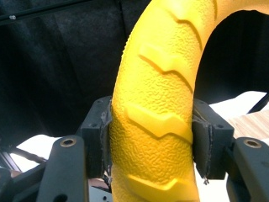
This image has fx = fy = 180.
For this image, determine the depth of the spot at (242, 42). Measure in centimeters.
About 122.3 cm from the camera.

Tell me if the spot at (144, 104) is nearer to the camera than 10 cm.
Yes

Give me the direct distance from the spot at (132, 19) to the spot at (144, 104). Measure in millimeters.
I get 1096 mm.

